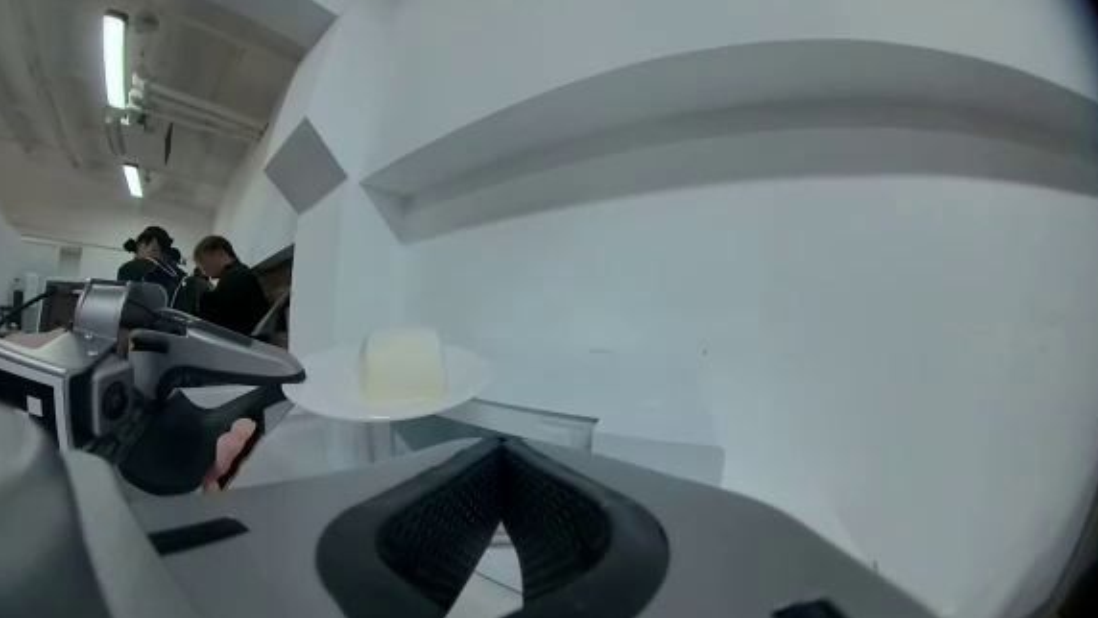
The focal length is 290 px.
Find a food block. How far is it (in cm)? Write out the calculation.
Location: (404, 367)
Edges: (359, 367), (444, 367)
Size in the image = 444 − 359 = 85 px
Physical size ≈ 6.0 cm
Depth = focal length × physical size ÷ size in the image = 290 × 6.0 ÷ 85 = 20.5 cm
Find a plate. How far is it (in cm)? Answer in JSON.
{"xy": [331, 379], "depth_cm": 18.8}
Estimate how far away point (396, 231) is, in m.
0.834
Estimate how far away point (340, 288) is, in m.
0.681
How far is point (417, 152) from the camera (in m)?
0.611
